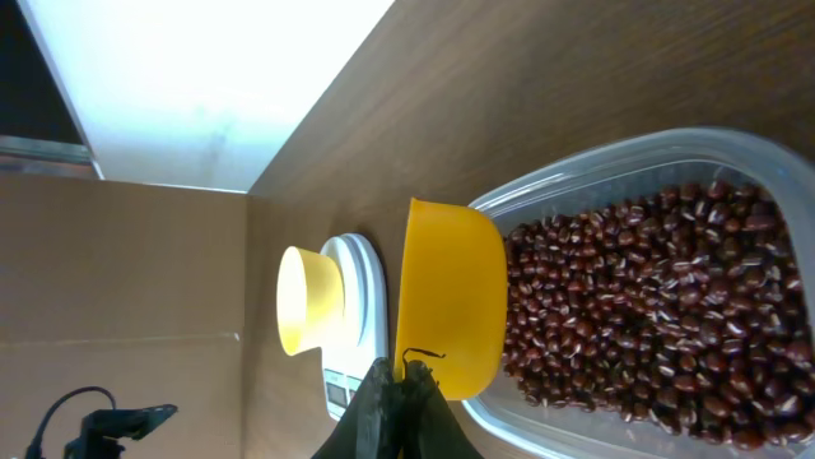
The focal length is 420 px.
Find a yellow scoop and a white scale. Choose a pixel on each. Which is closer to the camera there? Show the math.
Yellow scoop: at (453, 262), depth: about 12.0 cm
White scale: at (349, 357), depth: about 45.3 cm
Comparison: 12.0 < 45.3
Answer: yellow scoop
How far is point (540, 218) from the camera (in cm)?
21.4
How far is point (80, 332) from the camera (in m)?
1.010
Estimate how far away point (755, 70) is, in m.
0.176
